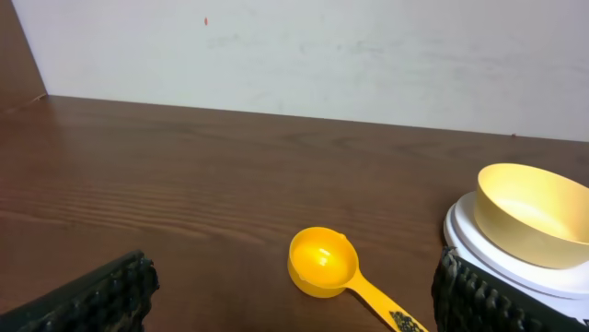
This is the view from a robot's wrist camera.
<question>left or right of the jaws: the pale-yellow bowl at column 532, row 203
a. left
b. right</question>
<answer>b. right</answer>
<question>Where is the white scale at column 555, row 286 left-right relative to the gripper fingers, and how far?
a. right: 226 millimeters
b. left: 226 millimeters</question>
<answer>a. right: 226 millimeters</answer>
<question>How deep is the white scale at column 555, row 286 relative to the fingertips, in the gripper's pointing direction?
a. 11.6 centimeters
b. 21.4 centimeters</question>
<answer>a. 11.6 centimeters</answer>
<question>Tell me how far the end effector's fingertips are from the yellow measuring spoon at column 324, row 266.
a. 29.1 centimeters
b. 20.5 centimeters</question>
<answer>b. 20.5 centimeters</answer>
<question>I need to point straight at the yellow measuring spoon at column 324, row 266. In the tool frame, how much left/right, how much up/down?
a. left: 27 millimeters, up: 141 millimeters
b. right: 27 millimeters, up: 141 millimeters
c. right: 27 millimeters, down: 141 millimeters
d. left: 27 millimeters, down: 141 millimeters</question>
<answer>c. right: 27 millimeters, down: 141 millimeters</answer>
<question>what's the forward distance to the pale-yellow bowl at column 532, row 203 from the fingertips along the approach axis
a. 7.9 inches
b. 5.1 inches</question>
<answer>a. 7.9 inches</answer>
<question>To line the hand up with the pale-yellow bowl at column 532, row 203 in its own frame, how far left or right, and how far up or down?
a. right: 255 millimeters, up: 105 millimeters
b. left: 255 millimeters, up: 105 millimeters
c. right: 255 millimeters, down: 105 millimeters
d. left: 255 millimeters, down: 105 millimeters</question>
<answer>c. right: 255 millimeters, down: 105 millimeters</answer>
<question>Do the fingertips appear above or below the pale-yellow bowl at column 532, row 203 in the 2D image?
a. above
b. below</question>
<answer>b. below</answer>
